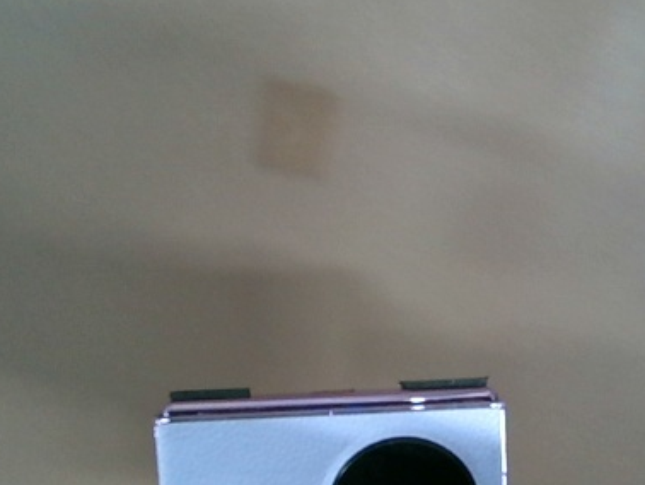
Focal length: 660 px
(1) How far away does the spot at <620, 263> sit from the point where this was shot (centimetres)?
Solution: 23.1
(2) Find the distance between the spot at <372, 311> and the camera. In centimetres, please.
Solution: 23.9
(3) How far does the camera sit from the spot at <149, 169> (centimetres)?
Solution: 22.7
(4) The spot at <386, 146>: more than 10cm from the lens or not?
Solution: yep
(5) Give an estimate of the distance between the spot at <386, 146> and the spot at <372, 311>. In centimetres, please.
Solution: 5.9
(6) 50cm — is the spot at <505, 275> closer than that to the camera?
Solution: yep
